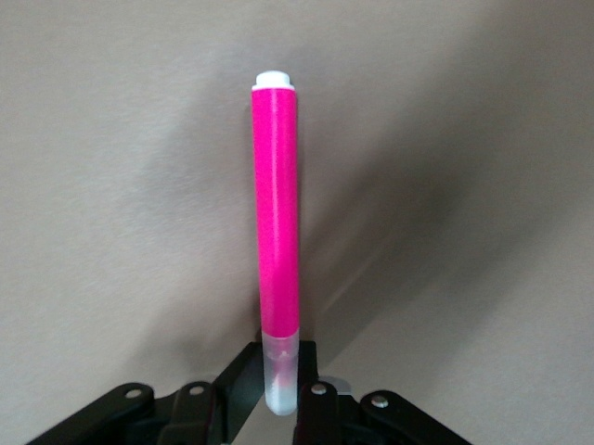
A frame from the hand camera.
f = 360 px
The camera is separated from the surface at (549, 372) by 175 millimeters.
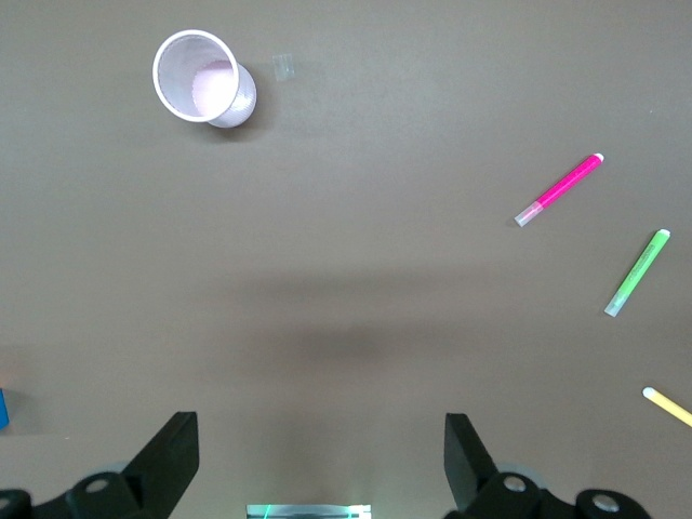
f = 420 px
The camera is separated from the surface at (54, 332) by 600 millimeters.
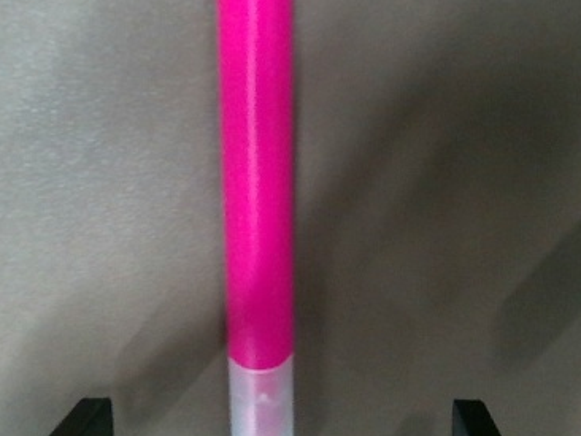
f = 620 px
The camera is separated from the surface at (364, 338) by 160 millimeters.
